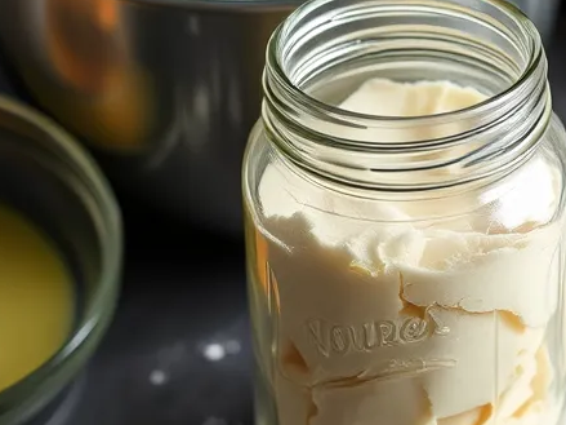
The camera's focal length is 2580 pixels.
> What's the depth of the glass mason jar near (410, 287) in this frame? Answer in a sentence.
As far as I can tell, the glass mason jar near (410, 287) is 56.1 centimetres from the camera.
> Find the depth of the jar rim near (404, 134). Answer in a sentence.
Seen from the camera, the jar rim near (404, 134) lies at a depth of 57.7 centimetres.
